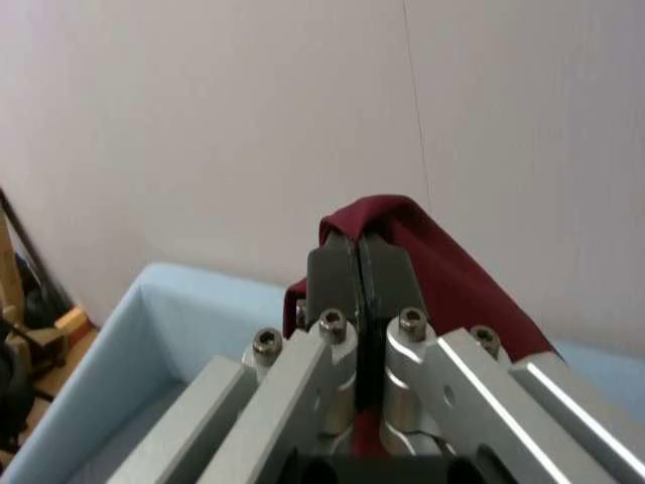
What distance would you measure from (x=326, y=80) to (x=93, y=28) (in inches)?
35.11

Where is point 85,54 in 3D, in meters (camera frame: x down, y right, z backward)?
(-0.497, -0.818, -1.138)

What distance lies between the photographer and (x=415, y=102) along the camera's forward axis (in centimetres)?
55.2

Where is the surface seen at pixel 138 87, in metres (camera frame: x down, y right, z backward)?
(-0.372, -0.569, -1.029)

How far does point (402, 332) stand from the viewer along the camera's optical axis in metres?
0.09

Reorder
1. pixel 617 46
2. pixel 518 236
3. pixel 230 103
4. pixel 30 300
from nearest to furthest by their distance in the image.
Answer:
pixel 617 46
pixel 518 236
pixel 230 103
pixel 30 300

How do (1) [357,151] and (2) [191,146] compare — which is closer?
(1) [357,151]

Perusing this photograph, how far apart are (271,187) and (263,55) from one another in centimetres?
23.8

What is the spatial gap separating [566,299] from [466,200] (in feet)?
0.64

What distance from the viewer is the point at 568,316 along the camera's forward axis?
1.734ft

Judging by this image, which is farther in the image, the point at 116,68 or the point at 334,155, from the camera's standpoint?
the point at 116,68

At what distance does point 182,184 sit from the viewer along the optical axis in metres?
1.09

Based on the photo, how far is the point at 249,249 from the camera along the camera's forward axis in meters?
1.00

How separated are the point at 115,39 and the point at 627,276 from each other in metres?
1.30

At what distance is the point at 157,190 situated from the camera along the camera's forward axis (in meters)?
1.21

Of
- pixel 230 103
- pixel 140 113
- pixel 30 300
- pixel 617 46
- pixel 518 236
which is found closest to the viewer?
pixel 617 46

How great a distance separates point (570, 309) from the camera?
52.2cm

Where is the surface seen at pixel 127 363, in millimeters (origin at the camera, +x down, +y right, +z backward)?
(346, -740, -1261)

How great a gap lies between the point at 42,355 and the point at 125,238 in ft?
5.20

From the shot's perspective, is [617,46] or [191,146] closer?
[617,46]

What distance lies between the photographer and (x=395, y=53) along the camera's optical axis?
543mm

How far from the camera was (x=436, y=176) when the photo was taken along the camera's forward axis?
0.58 metres

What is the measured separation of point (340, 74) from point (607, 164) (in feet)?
1.39
